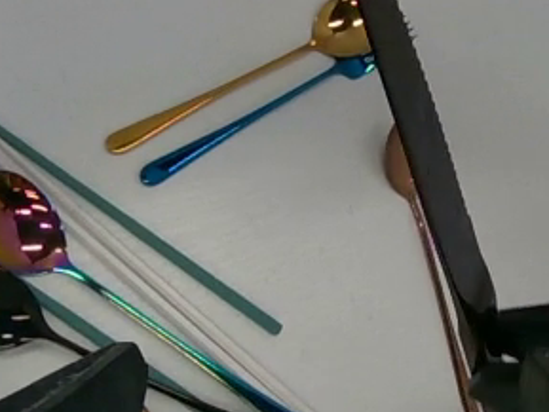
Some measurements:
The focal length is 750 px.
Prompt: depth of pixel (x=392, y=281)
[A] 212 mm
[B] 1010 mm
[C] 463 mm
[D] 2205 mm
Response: C

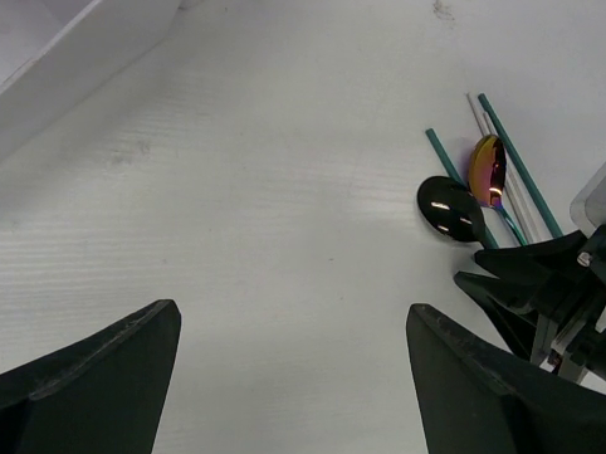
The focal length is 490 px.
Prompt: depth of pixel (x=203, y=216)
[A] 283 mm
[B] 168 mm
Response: A

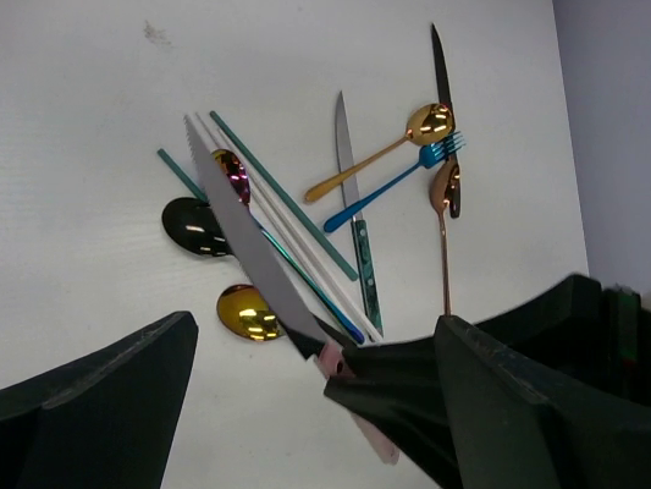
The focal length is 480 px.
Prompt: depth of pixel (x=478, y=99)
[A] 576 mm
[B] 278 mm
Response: A

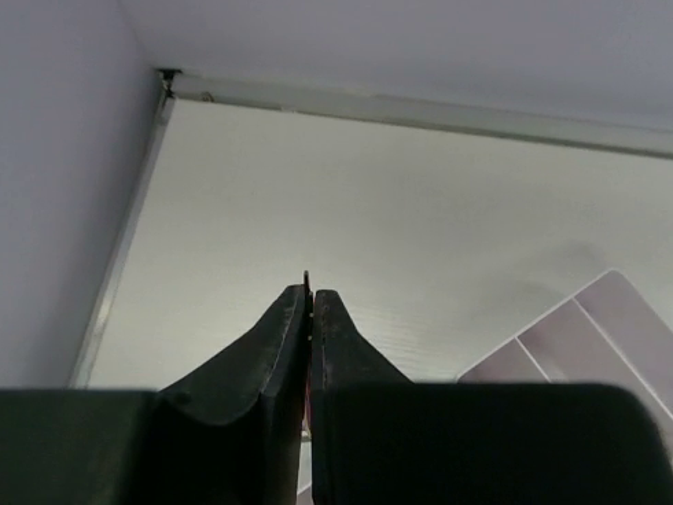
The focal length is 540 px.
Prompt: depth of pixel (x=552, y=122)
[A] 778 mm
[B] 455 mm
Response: B

